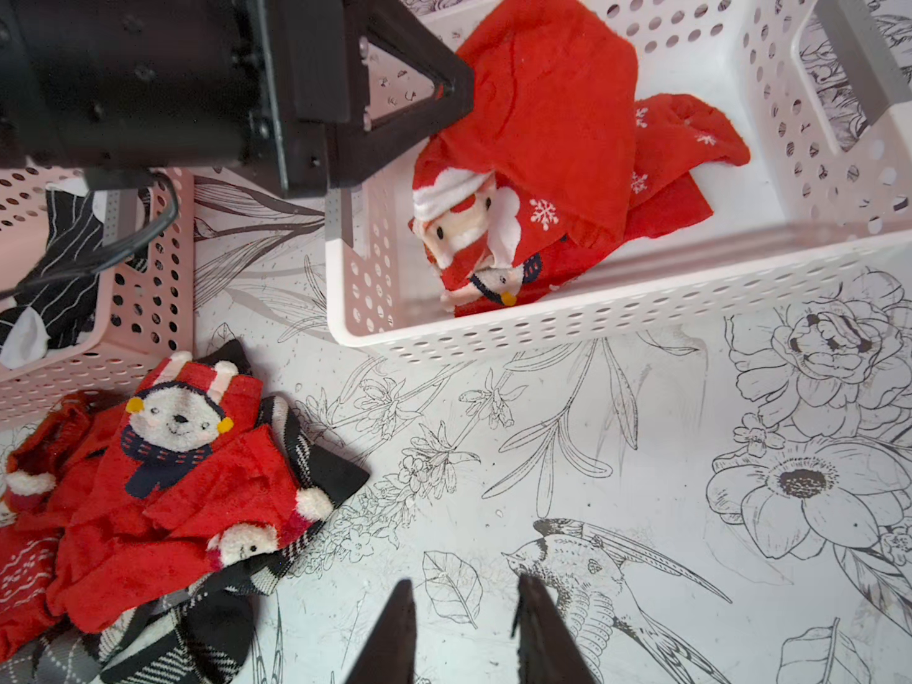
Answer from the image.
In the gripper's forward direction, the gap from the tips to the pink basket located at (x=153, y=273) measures 0.25m.
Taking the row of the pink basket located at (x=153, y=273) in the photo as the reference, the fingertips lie below it.
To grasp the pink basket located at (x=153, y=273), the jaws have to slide left.
